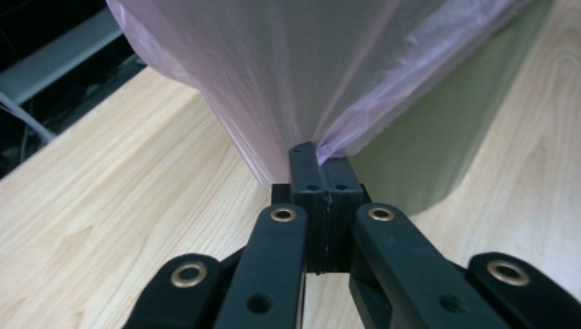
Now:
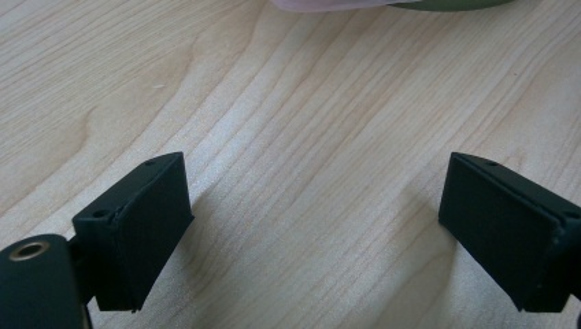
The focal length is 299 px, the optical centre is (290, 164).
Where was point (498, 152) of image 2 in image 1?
out of view
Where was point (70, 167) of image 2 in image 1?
out of view
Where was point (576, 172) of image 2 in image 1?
out of view
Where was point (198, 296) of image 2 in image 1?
out of view
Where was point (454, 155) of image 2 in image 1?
on the gripper
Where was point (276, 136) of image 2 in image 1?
out of view
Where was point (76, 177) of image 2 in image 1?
out of view
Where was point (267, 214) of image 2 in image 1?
out of view
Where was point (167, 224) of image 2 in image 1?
on the gripper
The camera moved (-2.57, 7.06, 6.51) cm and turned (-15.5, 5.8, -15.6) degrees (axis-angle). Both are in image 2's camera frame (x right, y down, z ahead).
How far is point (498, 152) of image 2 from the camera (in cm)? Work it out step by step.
Match in image 1: out of view, so can't triangulate
Depth by eye ≈ 11.1 cm
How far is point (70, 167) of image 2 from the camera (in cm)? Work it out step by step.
Match in image 1: out of view, so can't triangulate
Depth by eye ≈ 10.9 cm
